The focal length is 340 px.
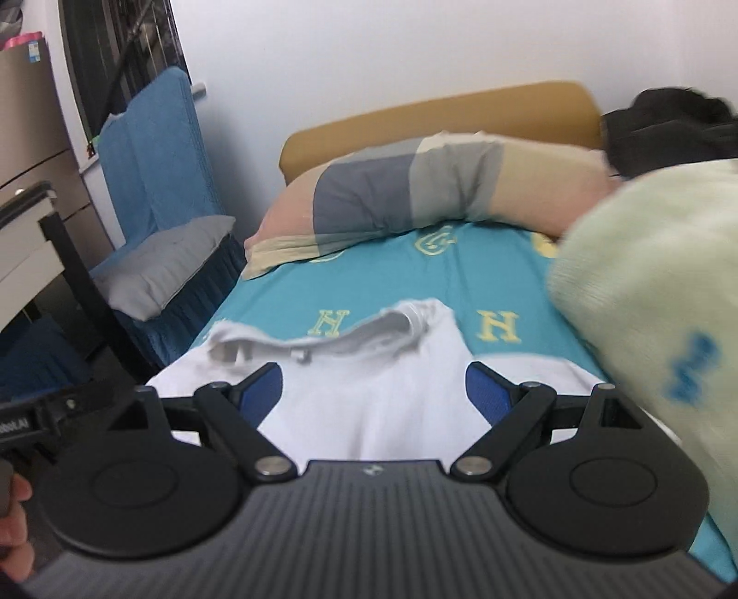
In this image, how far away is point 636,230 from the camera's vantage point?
0.19m

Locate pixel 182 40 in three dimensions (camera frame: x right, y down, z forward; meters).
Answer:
(-0.661, -0.850, 0.807)

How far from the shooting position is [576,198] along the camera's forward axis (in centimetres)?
43.6

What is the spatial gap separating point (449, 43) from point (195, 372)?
0.91 m

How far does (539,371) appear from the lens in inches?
10.19

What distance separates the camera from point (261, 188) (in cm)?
107.6

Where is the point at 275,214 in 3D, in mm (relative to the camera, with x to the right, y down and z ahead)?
(-181, -134, 596)

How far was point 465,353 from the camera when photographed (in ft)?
0.91

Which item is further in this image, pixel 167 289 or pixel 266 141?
pixel 266 141

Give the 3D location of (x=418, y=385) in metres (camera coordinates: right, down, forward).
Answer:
(0.036, 0.080, 0.272)

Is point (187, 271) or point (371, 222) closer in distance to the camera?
point (371, 222)

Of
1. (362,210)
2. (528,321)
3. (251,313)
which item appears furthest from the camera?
(362,210)

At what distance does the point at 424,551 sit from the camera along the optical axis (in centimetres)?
3.7

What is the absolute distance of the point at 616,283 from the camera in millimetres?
202

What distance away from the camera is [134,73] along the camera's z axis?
98.3 cm

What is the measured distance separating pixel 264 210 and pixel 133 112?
0.61 meters

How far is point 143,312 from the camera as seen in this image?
0.62 meters

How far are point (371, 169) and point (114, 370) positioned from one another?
53.61 inches

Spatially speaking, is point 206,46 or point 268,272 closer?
point 268,272

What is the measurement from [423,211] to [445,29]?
22.86 inches

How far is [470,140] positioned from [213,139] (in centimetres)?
90.6

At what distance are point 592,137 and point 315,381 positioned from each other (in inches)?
32.06

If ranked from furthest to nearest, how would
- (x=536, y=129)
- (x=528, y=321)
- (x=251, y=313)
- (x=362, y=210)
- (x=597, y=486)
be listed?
(x=536, y=129), (x=362, y=210), (x=251, y=313), (x=528, y=321), (x=597, y=486)
